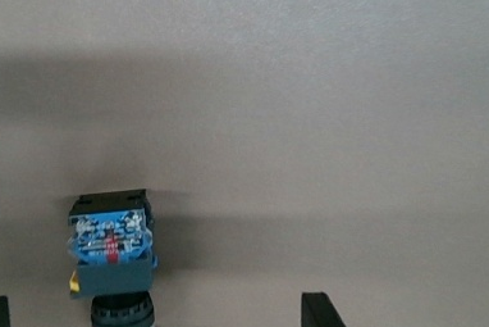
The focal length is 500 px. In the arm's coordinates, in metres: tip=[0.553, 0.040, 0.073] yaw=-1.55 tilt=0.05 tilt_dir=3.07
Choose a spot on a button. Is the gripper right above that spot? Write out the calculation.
Button: pixel (113, 290)
Spot straight below the gripper: (164, 225)
Error right in the picture ≈ -0.021 m
Error up in the picture ≈ -0.019 m
Picture right, in the arm's axes = (cos(yaw), sin(yaw)) = (cos(-1.55), sin(-1.55)) = (0.021, -1.000)
Picture up, in the arm's axes = (-sin(yaw), cos(yaw)) = (1.000, 0.021)
Move = error right × picture right + error up × picture up = -0.021 × (0.021, -1.000) + (-0.019) × (1.000, 0.021) = (-0.019, 0.021) m
Goal = tip + move = (0.553, 0.040) + (-0.019, 0.021) = (0.534, 0.061) m
Distance to move = √((-0.019)² + 0.021²) = 0.028 m
Lined up (within 0.02 m)? 0.028 ≥ 0.02, so no
